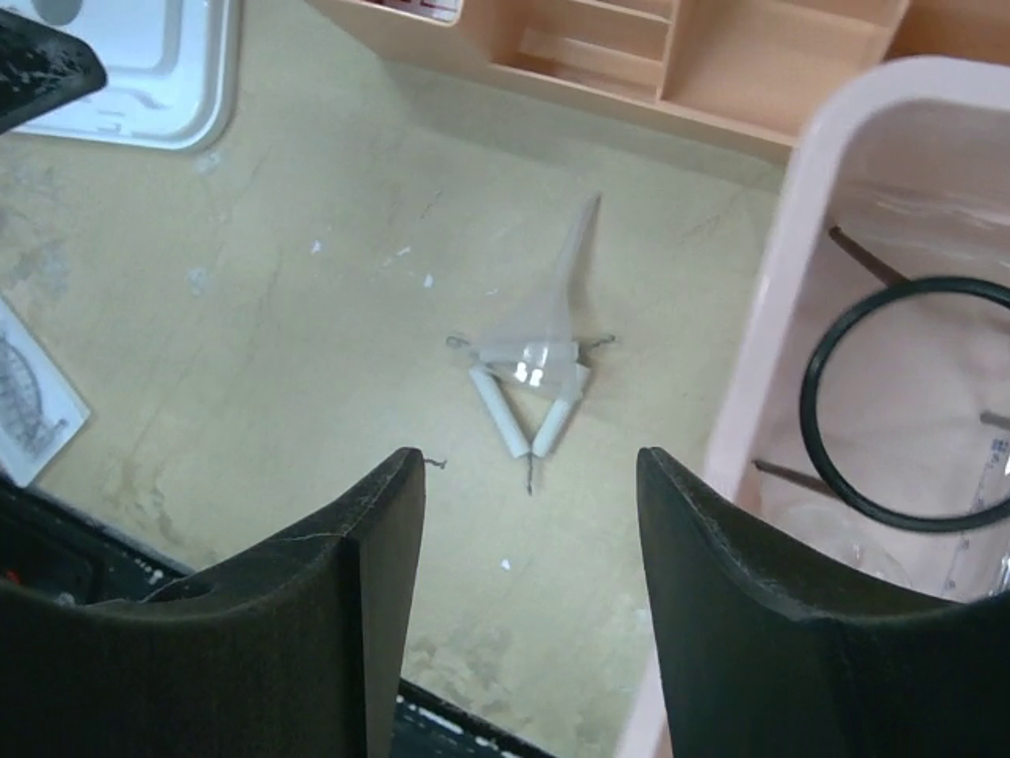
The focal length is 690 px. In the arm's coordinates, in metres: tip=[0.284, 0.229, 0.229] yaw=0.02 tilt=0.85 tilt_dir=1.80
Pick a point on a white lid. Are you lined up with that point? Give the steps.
White lid: at (163, 40)
Going straight down, the gripper lands at: (632, 390)
Gap right in the picture ≈ -0.262 m
Gap up in the picture ≈ 0.197 m
Picture right, in the arm's axes = (cos(yaw), sin(yaw)) = (cos(0.02), sin(0.02)) = (1.000, 0.020)
Picture up, in the arm's axes = (-sin(yaw), cos(yaw)) = (-0.020, 1.000)
Move = gap right × picture right + gap up × picture up = -0.262 × (1.000, 0.020) + 0.197 × (-0.020, 1.000) = (-0.266, 0.192) m
Goal = tip + move = (0.284, 0.229) + (-0.266, 0.192) = (0.018, 0.421) m
Length of the move = √((-0.266)² + 0.192²) = 0.328 m
Lined up (within 0.02 m)? 0.328 ≥ 0.02, so no
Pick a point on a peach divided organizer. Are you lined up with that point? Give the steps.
Peach divided organizer: at (712, 70)
Going straight down, the gripper lands at: (632, 390)
Gap right in the picture ≈ 0.040 m
Gap up in the picture ≈ 0.147 m
Picture right, in the arm's axes = (cos(yaw), sin(yaw)) = (cos(0.02), sin(0.02)) = (1.000, 0.020)
Picture up, in the arm's axes = (-sin(yaw), cos(yaw)) = (-0.020, 1.000)
Move = gap right × picture right + gap up × picture up = 0.040 × (1.000, 0.020) + 0.147 × (-0.020, 1.000) = (0.037, 0.148) m
Goal = tip + move = (0.284, 0.229) + (0.037, 0.148) = (0.321, 0.377) m
Length of the move = √(0.037² + 0.148²) = 0.153 m
Lined up (within 0.02 m)? 0.153 ≥ 0.02, so no
